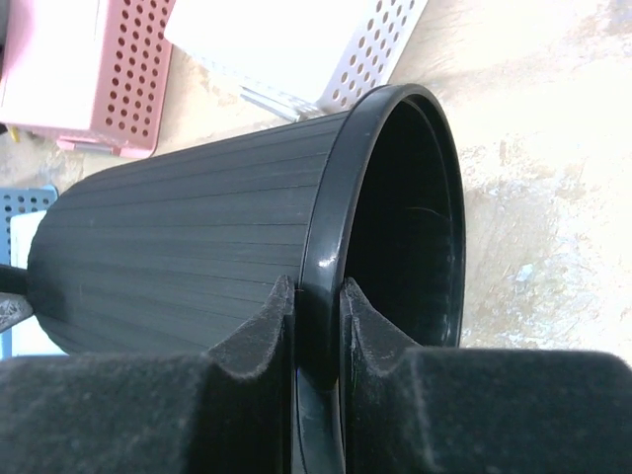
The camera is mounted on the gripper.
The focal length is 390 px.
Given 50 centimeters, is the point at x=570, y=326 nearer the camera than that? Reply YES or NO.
YES
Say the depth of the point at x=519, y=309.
About 31.1 centimeters.
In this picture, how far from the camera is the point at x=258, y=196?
16.5 centimeters, roughly.
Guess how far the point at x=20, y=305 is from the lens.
Approximately 23.5 centimeters.
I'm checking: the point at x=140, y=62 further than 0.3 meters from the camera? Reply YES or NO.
YES
